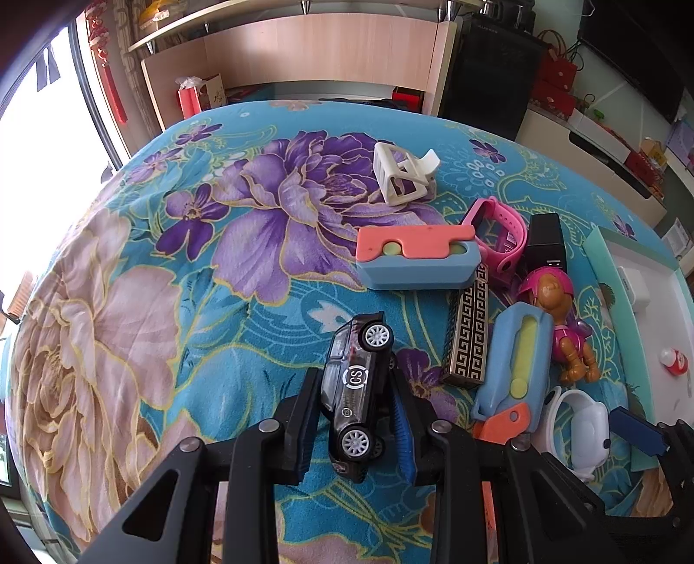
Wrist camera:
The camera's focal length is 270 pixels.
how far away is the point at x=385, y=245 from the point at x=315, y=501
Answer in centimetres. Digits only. 13.7
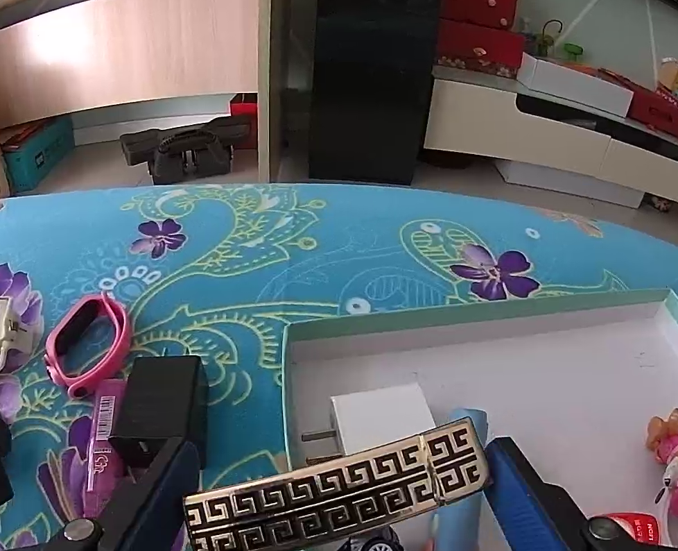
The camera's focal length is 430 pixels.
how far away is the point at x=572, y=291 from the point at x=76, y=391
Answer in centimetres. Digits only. 33.5
